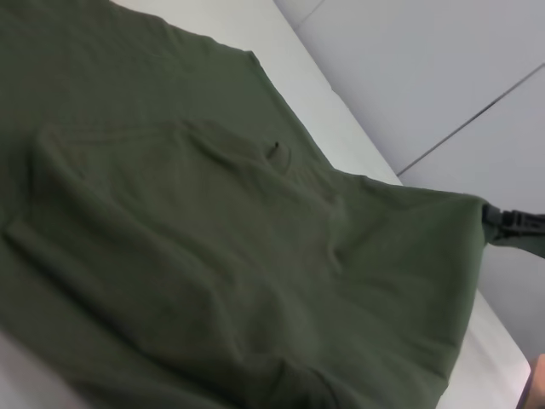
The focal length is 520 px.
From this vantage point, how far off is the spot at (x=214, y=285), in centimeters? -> 31.9 centimeters
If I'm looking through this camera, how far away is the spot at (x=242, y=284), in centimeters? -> 34.3 centimeters
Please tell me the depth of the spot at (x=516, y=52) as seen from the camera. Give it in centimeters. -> 90.6 centimeters
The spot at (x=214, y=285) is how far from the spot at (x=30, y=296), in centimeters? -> 11.3 centimeters
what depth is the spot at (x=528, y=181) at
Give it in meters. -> 0.895 meters
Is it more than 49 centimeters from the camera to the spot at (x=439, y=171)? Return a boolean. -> True
